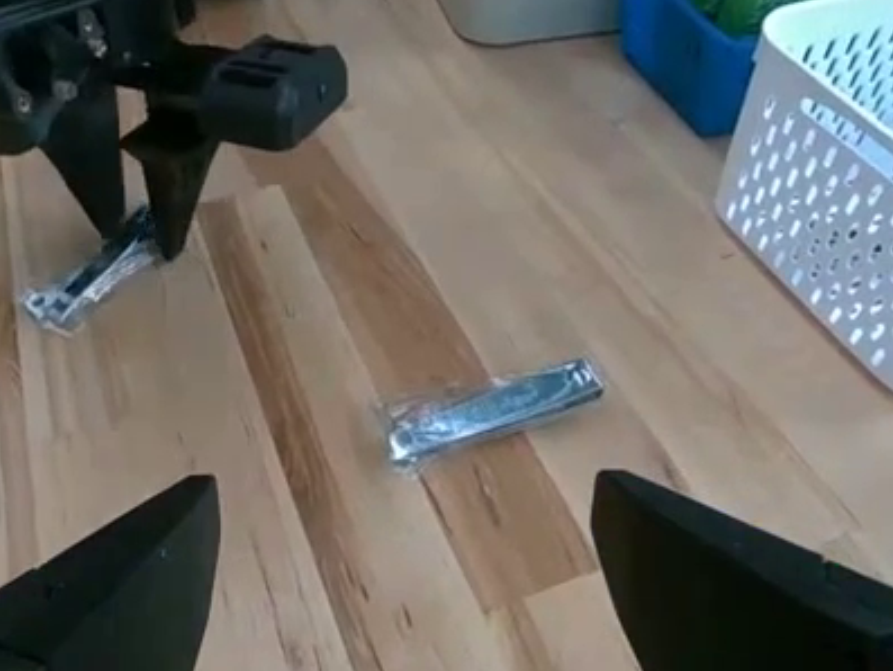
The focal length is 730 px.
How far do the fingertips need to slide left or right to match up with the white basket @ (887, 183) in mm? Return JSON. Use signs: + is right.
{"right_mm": 170}
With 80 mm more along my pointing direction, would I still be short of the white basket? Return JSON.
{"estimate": true}
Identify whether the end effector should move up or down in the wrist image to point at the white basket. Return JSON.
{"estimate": "up"}
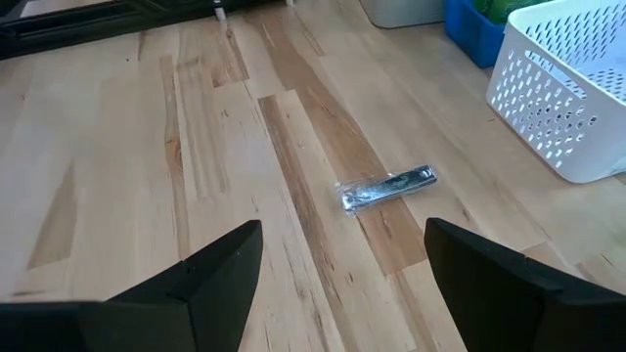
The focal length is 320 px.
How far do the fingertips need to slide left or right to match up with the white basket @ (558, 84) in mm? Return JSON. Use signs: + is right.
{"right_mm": 174}
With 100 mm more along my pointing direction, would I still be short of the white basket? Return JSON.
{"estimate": true}
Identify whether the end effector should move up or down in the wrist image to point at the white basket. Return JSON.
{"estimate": "up"}
